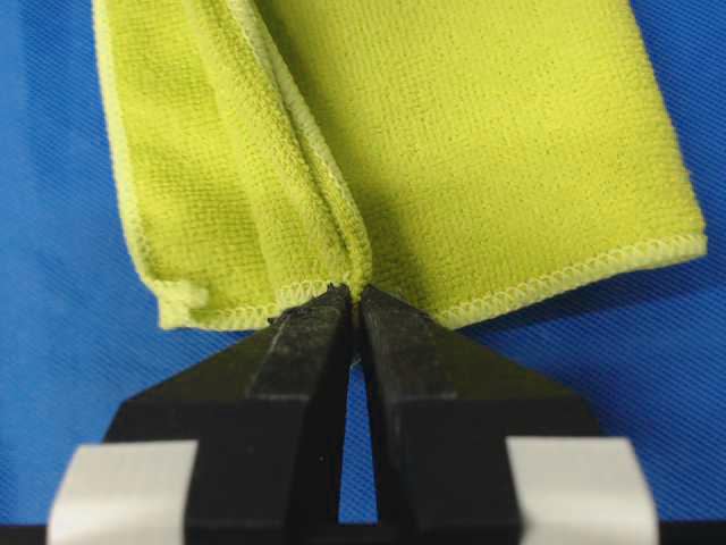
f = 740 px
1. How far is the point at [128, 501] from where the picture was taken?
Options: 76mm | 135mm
76mm
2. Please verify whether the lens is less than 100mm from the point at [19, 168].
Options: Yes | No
No
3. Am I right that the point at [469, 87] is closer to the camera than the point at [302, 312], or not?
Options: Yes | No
No
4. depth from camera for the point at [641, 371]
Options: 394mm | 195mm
195mm
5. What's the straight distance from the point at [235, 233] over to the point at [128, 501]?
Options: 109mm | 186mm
109mm
